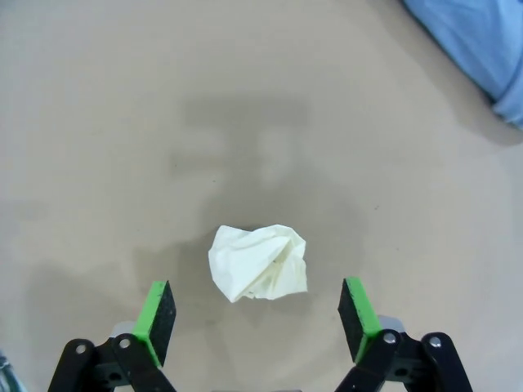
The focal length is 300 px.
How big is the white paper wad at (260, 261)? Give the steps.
Actual size ≈ 5.6 cm
Endpoints: (209, 264), (303, 260)
Size in the image = √((303 − 209)² + (264 − 260)²) = 94 px
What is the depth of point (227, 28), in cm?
16.8
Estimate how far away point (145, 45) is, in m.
0.165
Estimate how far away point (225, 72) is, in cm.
17.2
